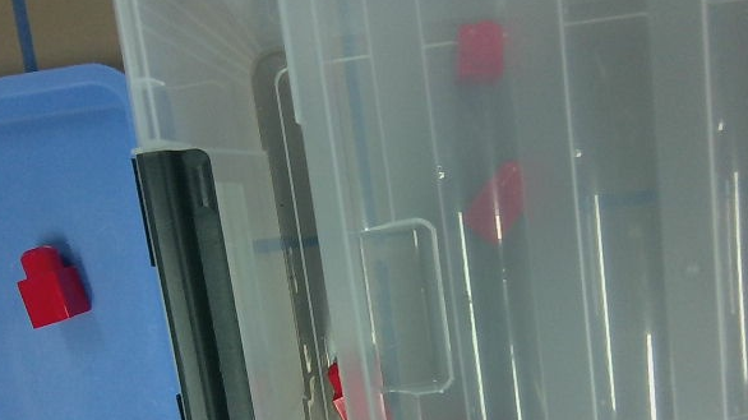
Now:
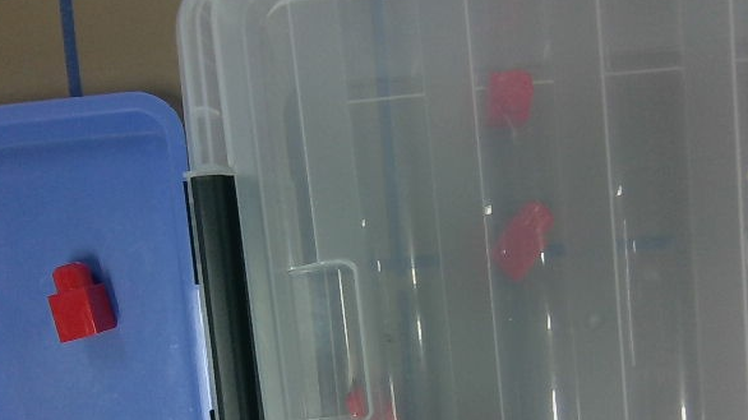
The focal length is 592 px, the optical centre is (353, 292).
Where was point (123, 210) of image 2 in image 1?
[88, 189]
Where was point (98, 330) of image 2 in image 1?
[72, 313]
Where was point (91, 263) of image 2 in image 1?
[60, 246]
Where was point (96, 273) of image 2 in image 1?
[66, 256]
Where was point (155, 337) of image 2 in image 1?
[131, 318]
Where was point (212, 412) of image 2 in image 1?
[178, 397]
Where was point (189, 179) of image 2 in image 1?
[136, 156]
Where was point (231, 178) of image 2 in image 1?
[179, 153]
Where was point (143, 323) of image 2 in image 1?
[118, 304]
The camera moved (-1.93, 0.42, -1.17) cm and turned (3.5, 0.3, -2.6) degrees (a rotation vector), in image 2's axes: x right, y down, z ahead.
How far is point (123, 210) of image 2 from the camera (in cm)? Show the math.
Match in image 1: (88, 189)
Lens distortion: small
With the camera's turn undone = (88, 189) rotated by (-3.5, -0.3, 2.6) degrees = (91, 214)
Shift in x = 91 - 123 = -32 px
Pixels from centre = 91 - 353 = -262 px
Depth = (focal length · move right - pixels from centre · move ahead) / shift = (592 · (-1.93) - (-262) · (-1.17)) / (-32) = (-1142.56 - 306.54) / (-32) = -1449.1 / (-32) = 45.3 cm
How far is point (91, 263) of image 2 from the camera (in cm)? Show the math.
Match in image 1: (60, 246)
Lens distortion: small
With the camera's turn undone = (60, 246) rotated by (-3.5, -0.3, 2.6) degrees = (59, 269)
Shift in x = 59 - 91 = -32 px
Pixels from centre = 59 - 353 = -294 px
Depth = (focal length · move right - pixels from centre · move ahead) / shift = (592 · (-1.93) - (-294) · (-1.17)) / (-32) = (-1142.56 - 343.98) / (-32) = -1486.54 / (-32) = 46.5 cm
